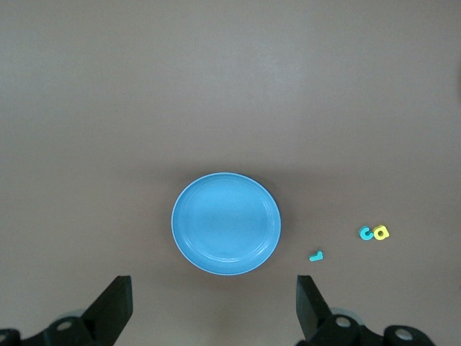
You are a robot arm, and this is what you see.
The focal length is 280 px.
From the viewpoint of this photo, the blue plate at pixel <226, 225> is 522 mm away.
The real-world width of the blue plate at pixel <226, 225> is close to 196 mm.
